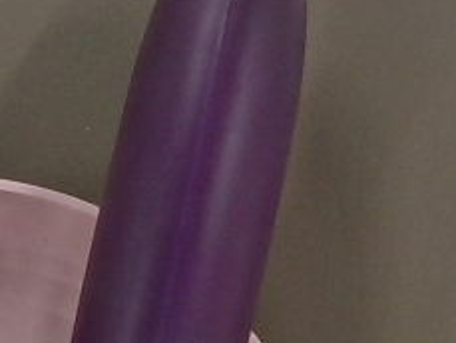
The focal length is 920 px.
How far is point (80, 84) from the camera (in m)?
0.28
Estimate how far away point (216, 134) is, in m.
0.20
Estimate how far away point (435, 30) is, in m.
0.29
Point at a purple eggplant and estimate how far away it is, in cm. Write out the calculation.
Position in the image: (182, 236)
Opposite edges: (92, 251), (257, 289)
Apparent size = √((257 - 92)² + (289 - 251)²) = 169 px
Physical size ≈ 3.8 cm
Distance from the camera = focal length · physical size / apparent size = 920 · 3.8 / 169 = 20.7 cm
